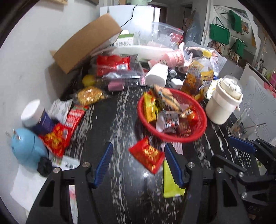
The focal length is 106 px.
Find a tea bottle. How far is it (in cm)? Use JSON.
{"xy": [196, 79], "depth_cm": 27.5}
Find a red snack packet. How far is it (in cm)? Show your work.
Pixel: (147, 155)
Endpoints: (140, 163), (154, 147)
Span in the image = sqrt((154 - 140)^2 + (163 - 147)^2) = 21 px
Physical span ≈ 4.4 cm
Distance from the camera = focal length * physical span / span in the image = 106 * 4.4 / 21 = 22.2 cm
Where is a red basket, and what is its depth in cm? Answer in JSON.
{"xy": [198, 134], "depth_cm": 19.8}
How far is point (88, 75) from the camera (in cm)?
35.8
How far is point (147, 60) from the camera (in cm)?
53.2
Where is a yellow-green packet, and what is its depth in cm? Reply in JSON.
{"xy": [170, 186], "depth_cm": 17.3}
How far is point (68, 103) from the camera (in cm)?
28.0
